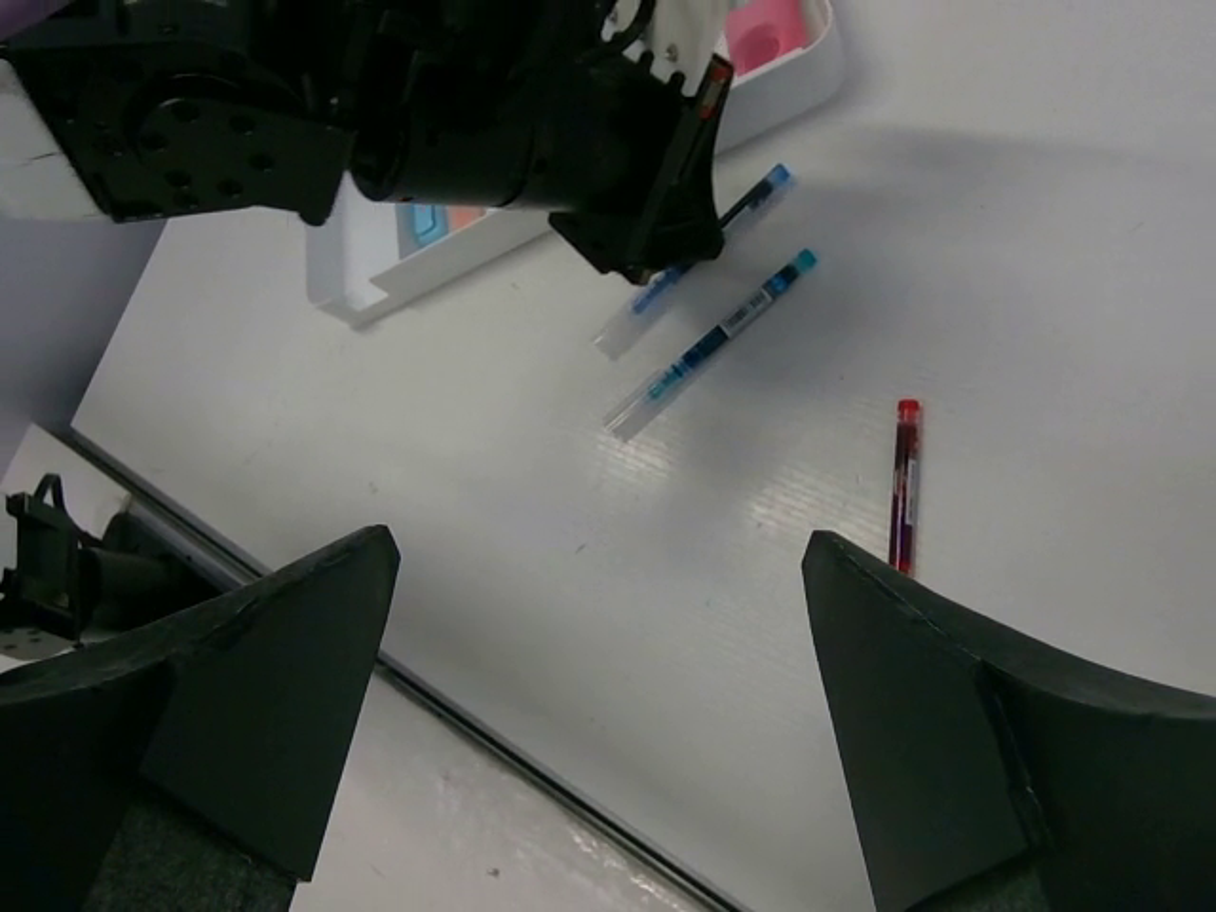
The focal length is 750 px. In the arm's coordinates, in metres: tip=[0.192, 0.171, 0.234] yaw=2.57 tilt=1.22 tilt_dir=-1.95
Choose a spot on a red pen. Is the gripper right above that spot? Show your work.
Red pen: pixel (909, 493)
Going straight down, the gripper lands at: (842, 621)
Error right in the image ≈ 0.035 m
Error up in the image ≈ 0.055 m
Image right, in the arm's axes = (cos(yaw), sin(yaw)) = (cos(2.57), sin(2.57)) = (-0.841, 0.541)
Image up, in the arm's axes = (-sin(yaw), cos(yaw)) = (-0.541, -0.841)
Move = error right * image right + error up * image up = 0.035 * (-0.841, 0.541) + 0.055 * (-0.541, -0.841) = (-0.059, -0.027) m
Target = tip + move = (0.192, 0.171) + (-0.059, -0.027) = (0.133, 0.144) m
Distance to move = sqrt((-0.059)^2 + (-0.027)^2) = 0.065 m
Lined up (within 0.02 m)? 0.065 >= 0.02, so no
